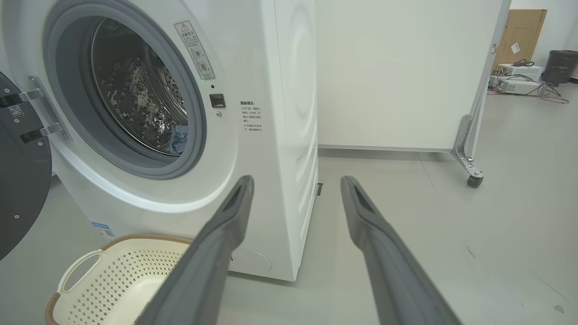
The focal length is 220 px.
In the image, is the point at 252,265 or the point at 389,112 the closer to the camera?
the point at 252,265

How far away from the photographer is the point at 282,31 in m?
0.297

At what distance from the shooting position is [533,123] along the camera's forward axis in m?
1.142

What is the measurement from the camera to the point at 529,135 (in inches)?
40.87

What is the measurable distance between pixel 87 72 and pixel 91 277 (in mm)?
430

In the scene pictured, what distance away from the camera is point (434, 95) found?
768mm

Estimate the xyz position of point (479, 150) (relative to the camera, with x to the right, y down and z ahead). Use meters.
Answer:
(0.852, -0.045, 0.959)

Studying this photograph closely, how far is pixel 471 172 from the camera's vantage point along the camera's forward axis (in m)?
0.748

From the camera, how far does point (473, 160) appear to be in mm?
884

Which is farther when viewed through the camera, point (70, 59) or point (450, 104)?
point (450, 104)

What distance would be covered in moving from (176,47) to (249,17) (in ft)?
0.389

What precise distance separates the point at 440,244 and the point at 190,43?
71.9cm

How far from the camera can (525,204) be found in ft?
2.184

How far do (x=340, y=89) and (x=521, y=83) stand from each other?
189.7 cm

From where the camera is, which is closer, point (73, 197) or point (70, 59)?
point (70, 59)

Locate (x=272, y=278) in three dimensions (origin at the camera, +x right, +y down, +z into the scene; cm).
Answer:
(-3.4, 27.2, 51.2)

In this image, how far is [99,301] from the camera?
47.2 cm
